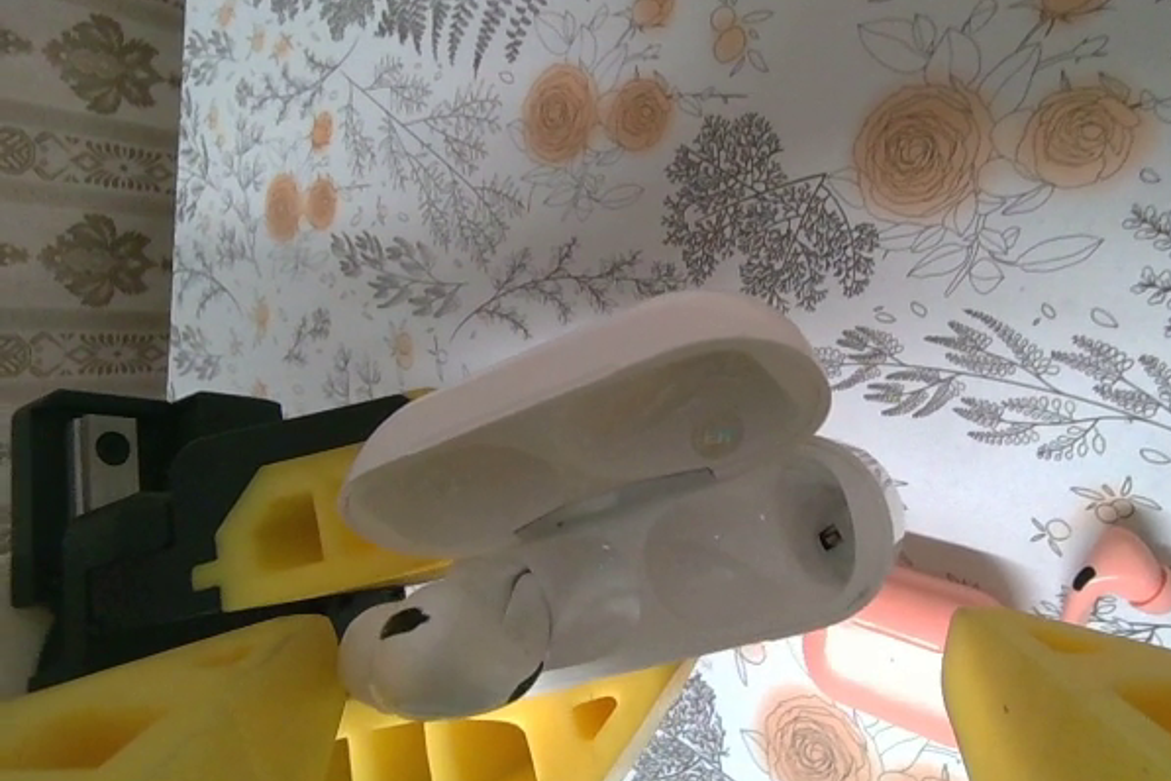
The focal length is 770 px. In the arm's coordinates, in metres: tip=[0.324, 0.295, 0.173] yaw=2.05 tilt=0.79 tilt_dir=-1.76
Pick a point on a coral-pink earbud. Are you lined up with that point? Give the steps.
Coral-pink earbud: pixel (1122, 572)
Where the gripper would land if lowered vertically: (643, 646)
Gap right in the image ≈ 0.035 m
Gap up in the image ≈ -0.018 m (measured parallel to the ground, though from here the point appears above the landing spot)
Image right, in the arm's axes = (cos(yaw), sin(yaw)) = (cos(2.05), sin(2.05)) = (-0.461, 0.887)
Image up, in the arm's axes = (-sin(yaw), cos(yaw)) = (-0.887, -0.461)
Move = gap right * image right + gap up * image up = 0.035 * (-0.461, 0.887) + (-0.018) * (-0.887, -0.461) = (0.000, 0.039) m
Target = tip + move = (0.324, 0.295) + (0.000, 0.039) = (0.324, 0.334) m
Distance to move = sqrt(0.000^2 + 0.039^2) = 0.039 m
Lined up (within 0.02 m)? 0.039 >= 0.02, so no
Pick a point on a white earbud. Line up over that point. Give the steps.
White earbud: pixel (442, 646)
Where the gripper would land if lowered vertically: (643, 646)
Gap right in the image ≈ -0.012 m
Gap up in the image ≈ 0.003 m
Image right, in the arm's axes = (cos(yaw), sin(yaw)) = (cos(2.05), sin(2.05)) = (-0.461, 0.887)
Image up, in the arm's axes = (-sin(yaw), cos(yaw)) = (-0.887, -0.461)
Move = gap right * image right + gap up * image up = -0.012 * (-0.461, 0.887) + 0.003 * (-0.887, -0.461) = (0.003, -0.012) m
Target = tip + move = (0.324, 0.295) + (0.003, -0.012) = (0.327, 0.283) m
Distance to move = sqrt(0.003^2 + (-0.012)^2) = 0.012 m
Lined up already (within 0.02 m)? 0.012 < 0.02, so yes
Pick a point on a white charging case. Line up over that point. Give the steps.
White charging case: pixel (648, 454)
Where the gripper would land if lowered vertically: (643, 646)
Gap right in the image ≈ 0.007 m
Gap up in the image ≈ 0.024 m
Image right, in the arm's axes = (cos(yaw), sin(yaw)) = (cos(2.05), sin(2.05)) = (-0.461, 0.887)
Image up, in the arm's axes = (-sin(yaw), cos(yaw)) = (-0.887, -0.461)
Move = gap right * image right + gap up * image up = 0.007 * (-0.461, 0.887) + 0.024 * (-0.887, -0.461) = (-0.025, -0.005) m
Target = tip + move = (0.324, 0.295) + (-0.025, -0.005) = (0.299, 0.290) m
Distance to move = sqrt((-0.025)^2 + (-0.005)^2) = 0.025 m
Lined up already (within 0.02 m)? 0.025 >= 0.02, so no
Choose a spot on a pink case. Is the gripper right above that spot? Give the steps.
Pink case: pixel (893, 638)
Where the gripper would land if lowered vertically: (643, 646)
Gap right in the image ≈ -0.021 m (measured parallel to the ground, though from here the point appears right of the landing spot)
Gap up in the image ≈ -0.044 m
Image right, in the arm's axes = (cos(yaw), sin(yaw)) = (cos(2.05), sin(2.05)) = (-0.461, 0.887)
Image up, in the arm's axes = (-sin(yaw), cos(yaw)) = (-0.887, -0.461)
Move = gap right * image right + gap up * image up = -0.021 * (-0.461, 0.887) + (-0.044) * (-0.887, -0.461) = (0.049, 0.002) m
Target = tip + move = (0.324, 0.295) + (0.049, 0.002) = (0.373, 0.297) m
Distance to move = sqrt(0.049^2 + 0.002^2) = 0.049 m
Lined up (within 0.02 m)? 0.049 >= 0.02, so no
